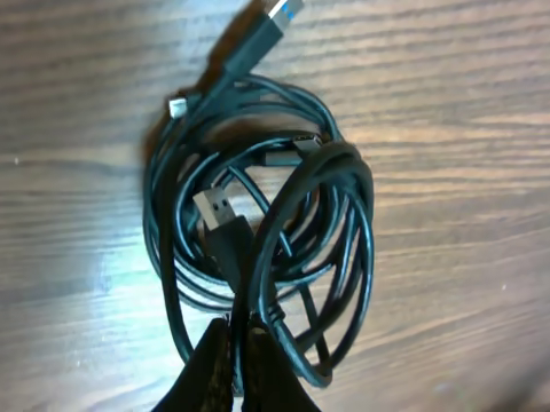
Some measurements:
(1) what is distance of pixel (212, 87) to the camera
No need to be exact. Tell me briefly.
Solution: Pixel (212, 87) has a depth from the camera of 16cm.
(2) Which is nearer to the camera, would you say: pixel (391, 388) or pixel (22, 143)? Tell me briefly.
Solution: Of pixel (391, 388) and pixel (22, 143), the shallower in depth is pixel (22, 143).
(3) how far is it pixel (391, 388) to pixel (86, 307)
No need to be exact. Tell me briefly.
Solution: In the real scene, pixel (391, 388) and pixel (86, 307) are separated by 27cm, point to point.
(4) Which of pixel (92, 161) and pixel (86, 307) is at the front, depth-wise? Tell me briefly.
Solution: Depth-wise, of pixel (92, 161) and pixel (86, 307), the nearer is pixel (92, 161).
